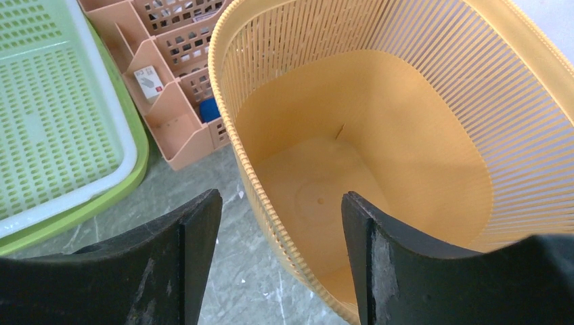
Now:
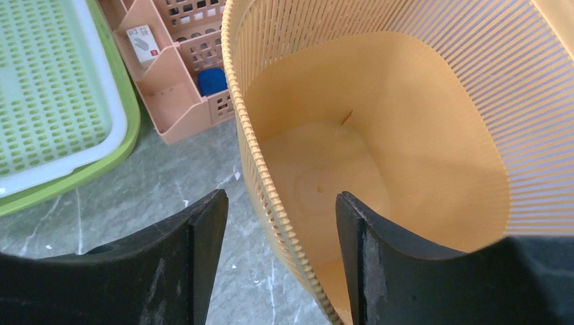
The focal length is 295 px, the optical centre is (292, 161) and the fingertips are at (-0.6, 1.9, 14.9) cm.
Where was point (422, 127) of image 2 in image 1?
[407, 133]
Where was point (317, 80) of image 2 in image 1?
[305, 99]
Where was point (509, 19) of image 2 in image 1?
[469, 31]
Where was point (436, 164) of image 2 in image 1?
[424, 166]
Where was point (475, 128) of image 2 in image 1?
[455, 131]
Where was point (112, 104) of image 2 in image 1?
[123, 137]
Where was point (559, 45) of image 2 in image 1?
[512, 52]
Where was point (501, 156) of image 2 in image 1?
[481, 155]
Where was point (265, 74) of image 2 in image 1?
[255, 97]
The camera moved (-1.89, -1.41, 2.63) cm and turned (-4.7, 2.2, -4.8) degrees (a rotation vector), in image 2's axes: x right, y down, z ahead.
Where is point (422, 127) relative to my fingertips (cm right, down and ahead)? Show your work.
Same point in image 1: (407, 133)
Lens distortion: small
Corrected for the turn = (407, 133) rotated by (4.7, -2.2, 4.8) degrees = (398, 118)
Parallax in x = 398 - 422 = -24 px
Pixels from centre = 398 - 292 = 106 px
Depth = (focal length × move right - pixels from centre × move ahead) / parallax = (295 × (-1.89) - 106 × 2.63) / (-24) = (-557.55 - 278.78) / (-24) = -836.33 / (-24) = 34.8 cm
Right of the camera = (x - centre x) × depth / focal length = (422 - 292) × 34.8 / 295 = 15.3 cm
Down from the camera = (y - centre y) × depth / focal length = (127 - 161) × 34.8 / 295 = -4.0 cm
From the fingertips = (right, down, depth) - fingertips = (15.3, -4.0, 34.8) - (-0.6, 1.9, 14.9) = (15.9, -5.9, 19.9) cm
Between the fingers? no
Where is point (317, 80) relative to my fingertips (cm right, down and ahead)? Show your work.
Same point in image 1: (305, 99)
Lens distortion: small
Corrected for the turn = (305, 99) rotated by (4.7, -2.2, 4.8) degrees = (300, 74)
Parallax in x = 300 - 317 = -17 px
Pixels from centre = 300 - 292 = 8 px
Depth = (focal length × move right - pixels from centre × move ahead) / parallax = (295 × (-1.89) - 8 × 2.63) / (-17) = (-557.55 - 21.04) / (-17) = -578.59 / (-17) = 34.0 cm
Right of the camera = (x - centre x) × depth / focal length = (317 - 292) × 34.0 / 295 = 2.9 cm
Down from the camera = (y - centre y) × depth / focal length = (80 - 161) × 34.0 / 295 = -9.3 cm
From the fingertips = (right, down, depth) - fingertips = (2.9, -9.3, 34.0) - (-0.6, 1.9, 14.9) = (3.5, -11.2, 19.1) cm
Between the fingers? no
